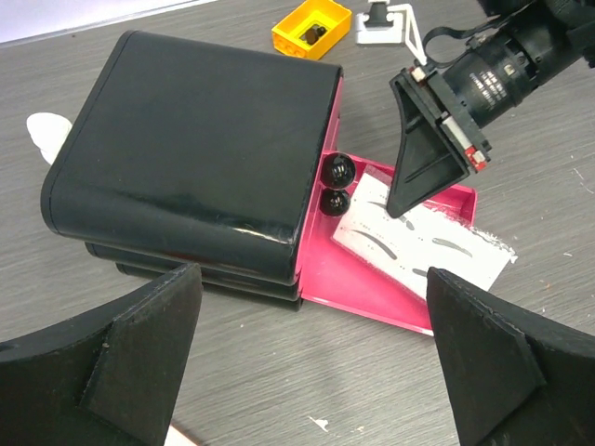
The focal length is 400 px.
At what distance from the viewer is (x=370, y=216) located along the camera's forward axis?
379 mm

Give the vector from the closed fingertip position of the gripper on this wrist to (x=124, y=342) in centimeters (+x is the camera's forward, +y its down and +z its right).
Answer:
(-5.7, 0.8, -4.5)

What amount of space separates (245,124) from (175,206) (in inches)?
3.22

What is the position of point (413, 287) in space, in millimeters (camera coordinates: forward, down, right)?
(382, 62, 112)

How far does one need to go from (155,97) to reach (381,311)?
29.6 cm

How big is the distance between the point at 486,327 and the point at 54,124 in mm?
382

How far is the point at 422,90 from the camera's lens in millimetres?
306

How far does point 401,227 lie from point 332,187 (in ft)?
0.295

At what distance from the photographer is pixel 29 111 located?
55.1 centimetres

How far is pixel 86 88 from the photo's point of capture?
1.842 ft

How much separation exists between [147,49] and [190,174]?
12.6cm

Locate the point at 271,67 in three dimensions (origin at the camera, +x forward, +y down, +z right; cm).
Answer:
(32.9, -12.7, -2.0)

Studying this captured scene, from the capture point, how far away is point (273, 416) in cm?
39.9

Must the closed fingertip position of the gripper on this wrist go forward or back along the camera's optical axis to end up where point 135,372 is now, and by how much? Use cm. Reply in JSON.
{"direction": "back", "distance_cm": 5.2}

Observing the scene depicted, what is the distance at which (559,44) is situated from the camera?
0.273 m

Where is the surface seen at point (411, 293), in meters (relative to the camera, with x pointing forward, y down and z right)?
(0.392, 0.070, 0.113)

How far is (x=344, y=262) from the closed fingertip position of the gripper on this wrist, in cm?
29.8

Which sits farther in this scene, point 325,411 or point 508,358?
point 325,411

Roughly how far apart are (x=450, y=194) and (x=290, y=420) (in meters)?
0.299

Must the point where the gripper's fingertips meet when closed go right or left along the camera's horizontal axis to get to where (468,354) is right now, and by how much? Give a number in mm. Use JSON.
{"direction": "right", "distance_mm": 40}

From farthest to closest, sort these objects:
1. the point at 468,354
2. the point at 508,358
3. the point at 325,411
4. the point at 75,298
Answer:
the point at 75,298
the point at 325,411
the point at 468,354
the point at 508,358

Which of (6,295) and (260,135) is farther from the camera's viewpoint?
(6,295)

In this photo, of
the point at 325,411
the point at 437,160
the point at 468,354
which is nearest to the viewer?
the point at 468,354

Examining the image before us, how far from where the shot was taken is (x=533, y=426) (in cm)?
7.4

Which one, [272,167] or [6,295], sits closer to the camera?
[272,167]

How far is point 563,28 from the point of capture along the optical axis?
269 millimetres

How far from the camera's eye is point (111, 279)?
46.0 cm
